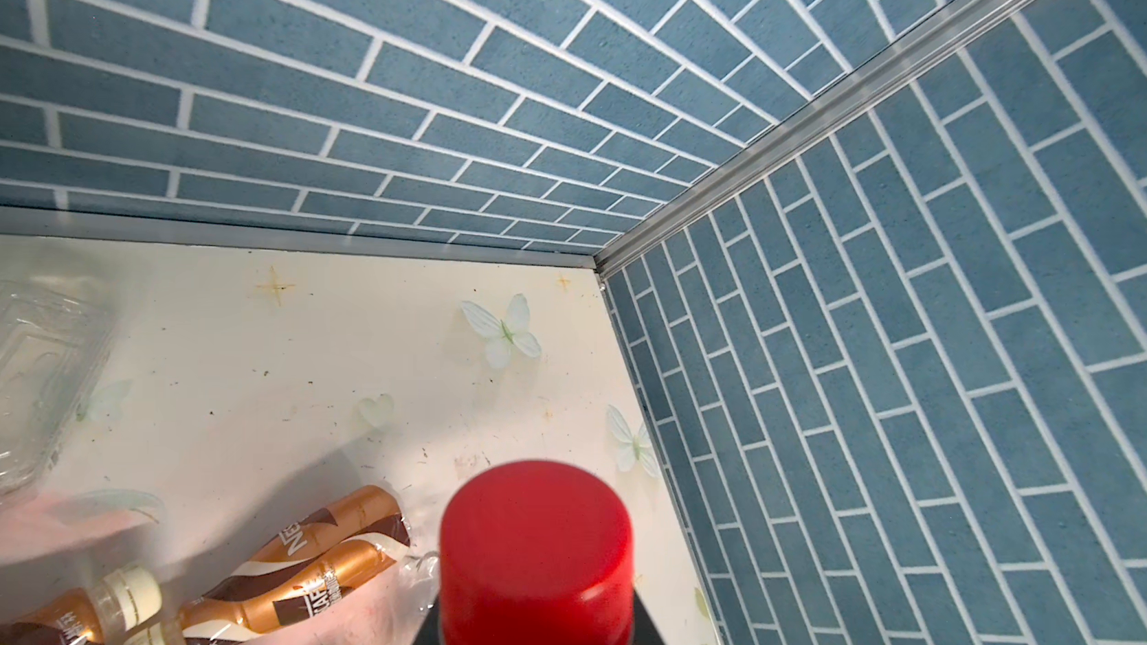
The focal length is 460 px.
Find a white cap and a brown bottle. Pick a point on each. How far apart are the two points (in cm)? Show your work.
White cap: at (130, 582), depth ~ 26.5 cm
Brown bottle: at (327, 553), depth ~ 31.0 cm
Difference across the image ~ 9.4 cm
Depth difference = 31.0 - 26.5 = 4.5 cm
Distance = sqrt(difference across the image**2 + depth difference**2) = sqrt(9.4**2 + 4.5**2) = 10.4 cm
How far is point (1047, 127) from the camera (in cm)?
42.6
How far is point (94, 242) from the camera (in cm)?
34.0
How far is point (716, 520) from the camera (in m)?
0.677
